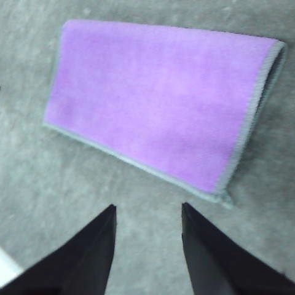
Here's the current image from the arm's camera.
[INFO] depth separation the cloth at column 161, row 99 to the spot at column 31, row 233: 7.6 centimetres.
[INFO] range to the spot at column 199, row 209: 21.6 centimetres.
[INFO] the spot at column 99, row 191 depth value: 27.4 centimetres.
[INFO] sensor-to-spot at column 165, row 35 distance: 24.2 centimetres.
